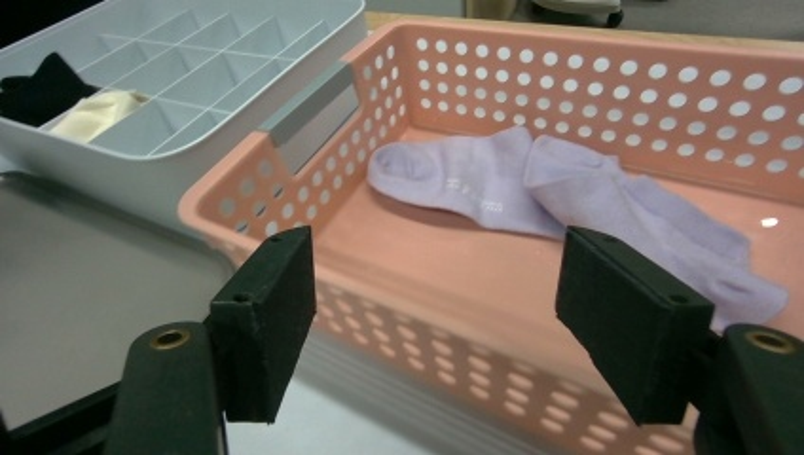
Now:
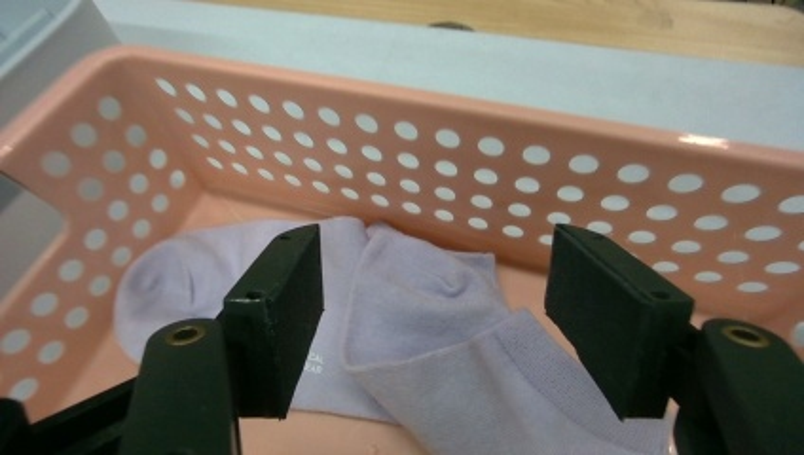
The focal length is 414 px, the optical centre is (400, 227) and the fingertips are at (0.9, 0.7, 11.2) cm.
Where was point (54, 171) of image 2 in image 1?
[365, 76]
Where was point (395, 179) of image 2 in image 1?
[557, 103]
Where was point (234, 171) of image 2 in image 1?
[437, 108]
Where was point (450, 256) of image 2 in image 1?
[590, 150]
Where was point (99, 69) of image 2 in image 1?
[392, 29]
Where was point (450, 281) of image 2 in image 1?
[591, 160]
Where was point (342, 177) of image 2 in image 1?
[517, 105]
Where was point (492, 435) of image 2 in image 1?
[625, 228]
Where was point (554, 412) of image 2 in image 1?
[665, 222]
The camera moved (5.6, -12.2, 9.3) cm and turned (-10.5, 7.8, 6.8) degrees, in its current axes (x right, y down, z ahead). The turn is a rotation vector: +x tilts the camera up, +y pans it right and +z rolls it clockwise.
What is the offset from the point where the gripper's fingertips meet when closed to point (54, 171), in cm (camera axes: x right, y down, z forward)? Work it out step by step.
Same point in image 1: (365, 76)
Lens distortion: small
Corrected for the turn = (365, 76) rotated by (10.5, -7.8, -6.8) degrees = (276, -13)
Shift in x = 276 - 54 = 222 px
Pixels from centre = 276 - 400 = -124 px
Depth = (focal length * move right - pixels from centre * move ahead) / shift = (414 * 5.6 - (-124) * 9.3) / 222 = (2318.4 - (-1153.2)) / 222 = 3471.6 / 222 = 15.6 cm
Right of the camera: about -13.2 cm
Down from the camera: about -2.1 cm
From the fingertips = (right, down, depth) - fingertips = (-13.2, -2.1, 15.6) - (0.9, 0.7, 11.2) = (-14.1, -2.8, 4.4) cm
Between the fingers? no
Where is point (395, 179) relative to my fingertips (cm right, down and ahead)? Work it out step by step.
Same point in image 1: (557, 103)
Lens distortion: small
Corrected for the turn = (557, 103) rotated by (10.5, -7.8, -6.8) degrees = (484, 6)
Shift in y = 6 - 179 = -173 px
Pixels from centre = 6 - 227 = -221 px
Depth = (focal length * move down - pixels from centre * move ahead) / shift = (414 * (-12.2) - (-221) * 9.3) / (-173) = (-5050.8 - (-2055.3)) / (-173) = -2995.5 / (-173) = 17.3 cm
Right of the camera = (x - centre x) * depth / focal length = (395 - 400) * 17.3 / 414 = -0.2 cm
Down from the camera = (y - centre y) * depth / focal length = (179 - 227) * 17.3 / 414 = -2.0 cm
From the fingertips = (right, down, depth) - fingertips = (-0.2, -2.0, 17.3) - (0.9, 0.7, 11.2) = (-1.1, -2.7, 6.1) cm
Between the fingers? no
